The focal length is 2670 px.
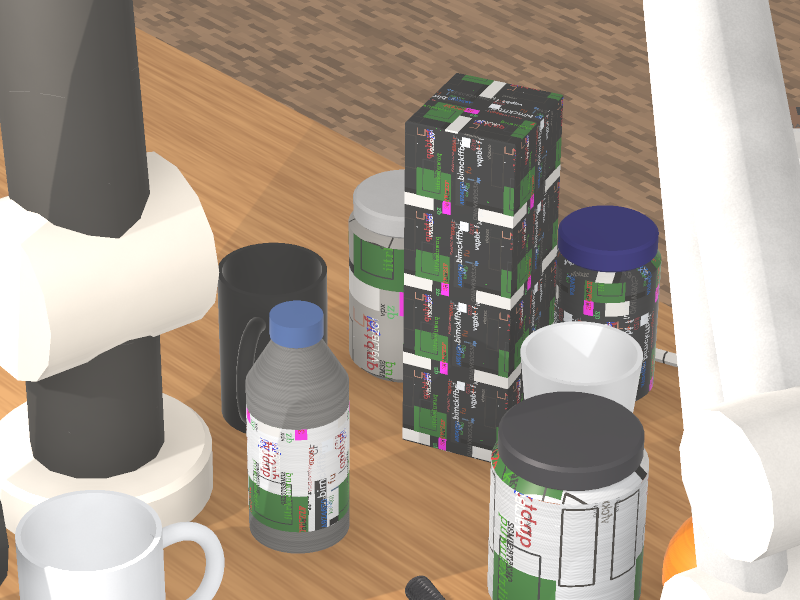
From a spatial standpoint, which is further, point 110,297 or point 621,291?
point 621,291

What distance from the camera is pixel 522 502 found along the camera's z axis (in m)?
1.427

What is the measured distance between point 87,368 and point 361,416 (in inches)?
8.77

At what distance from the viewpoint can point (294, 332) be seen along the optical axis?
1473mm

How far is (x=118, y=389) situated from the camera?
1.509 m

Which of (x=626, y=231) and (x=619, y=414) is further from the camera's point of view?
(x=626, y=231)

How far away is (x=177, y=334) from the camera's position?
173.9 cm

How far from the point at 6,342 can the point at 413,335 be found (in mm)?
249

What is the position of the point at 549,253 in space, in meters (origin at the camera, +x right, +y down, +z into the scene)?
(0.089, -0.028, 1.595)

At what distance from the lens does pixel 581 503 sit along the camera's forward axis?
1417 millimetres

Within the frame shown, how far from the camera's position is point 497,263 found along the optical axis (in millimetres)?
1541

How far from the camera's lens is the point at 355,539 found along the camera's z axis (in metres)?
1.544

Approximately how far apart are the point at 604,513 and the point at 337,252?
46.1cm

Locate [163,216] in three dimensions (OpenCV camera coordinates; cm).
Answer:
(-13.1, -4.6, 148.1)

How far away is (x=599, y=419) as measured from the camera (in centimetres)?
145.1

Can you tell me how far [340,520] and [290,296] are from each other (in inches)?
5.59

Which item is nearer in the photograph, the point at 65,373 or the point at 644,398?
the point at 65,373
